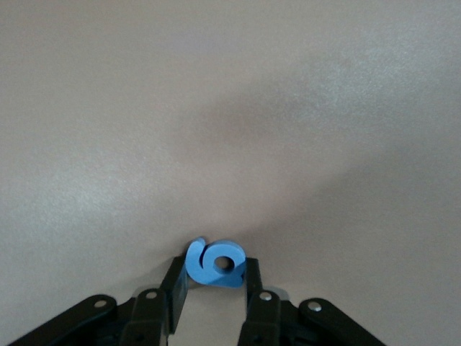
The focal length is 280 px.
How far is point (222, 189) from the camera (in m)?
0.157
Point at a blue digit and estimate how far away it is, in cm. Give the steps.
Location: (202, 268)
Edge pixels: (186, 259), (245, 265)
Apparent size = sqrt((245 - 186)^2 + (265 - 259)^2) = 59 px
Real size: about 3.2 cm
Depth = focal length * real size / apparent size = 280 * 3.2 / 59 = 15.2 cm
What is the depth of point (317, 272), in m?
0.162
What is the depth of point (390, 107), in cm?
15.6
